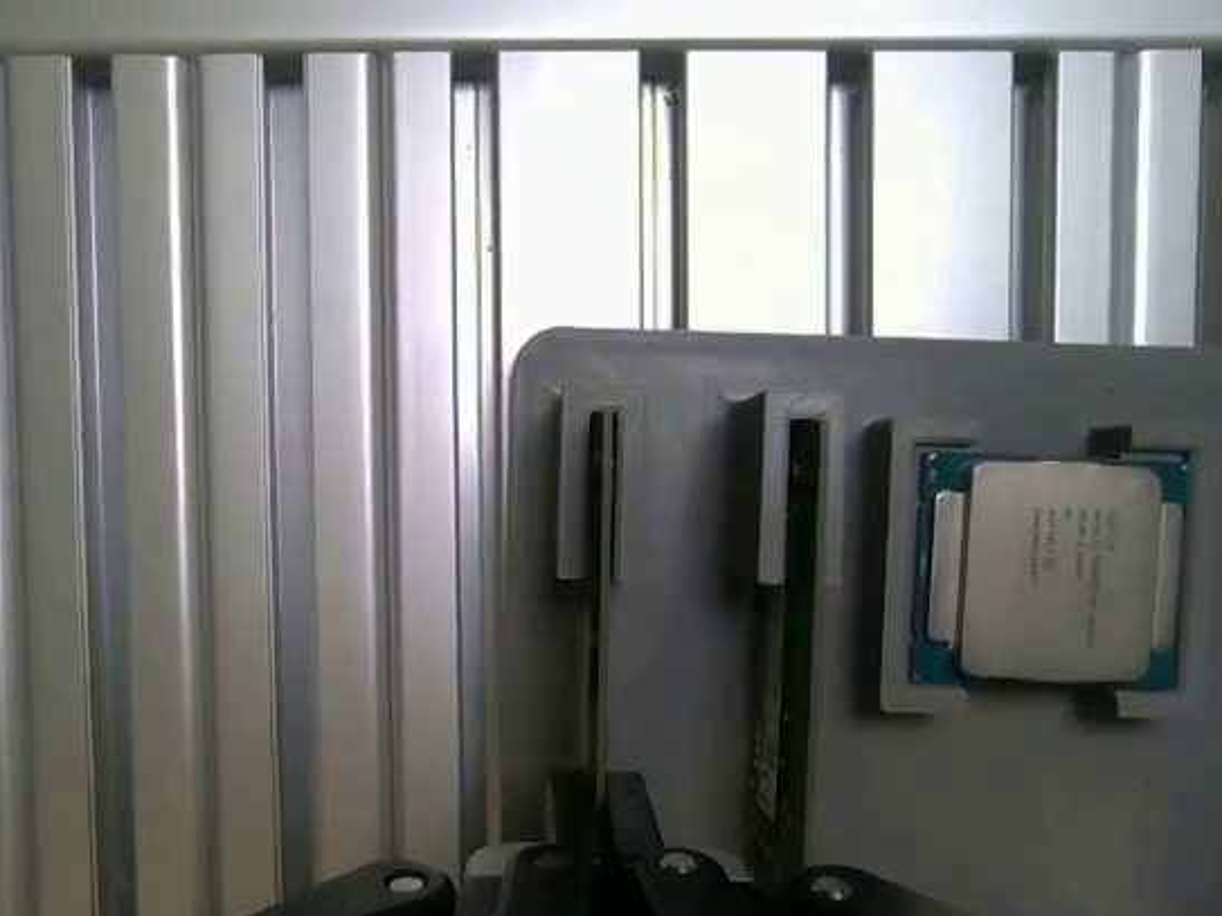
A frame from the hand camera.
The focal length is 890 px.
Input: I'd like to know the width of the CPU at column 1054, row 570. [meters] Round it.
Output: 0.05 meters
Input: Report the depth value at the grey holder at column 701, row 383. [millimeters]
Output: 181 millimeters
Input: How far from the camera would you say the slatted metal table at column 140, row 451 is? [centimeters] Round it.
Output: 19 centimeters
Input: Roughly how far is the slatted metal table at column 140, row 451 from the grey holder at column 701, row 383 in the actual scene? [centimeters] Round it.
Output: 12 centimeters
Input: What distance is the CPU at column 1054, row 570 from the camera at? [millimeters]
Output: 168 millimeters
